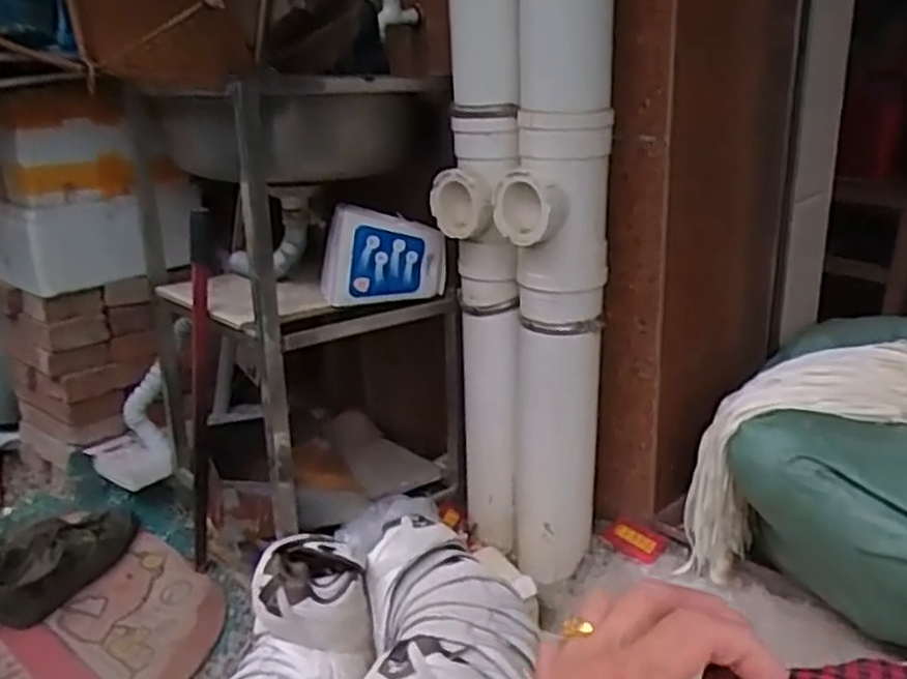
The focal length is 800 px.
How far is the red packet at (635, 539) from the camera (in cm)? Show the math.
Endpoints: (605, 528), (662, 553)
Actual size ≈ 9.1 cm
Apparent size = √((662 - 605)² + (553 - 528)²) = 62 px
Depth = focal length × actual size / apparent size = 800 × 9.1 / 62 = 117.4 cm
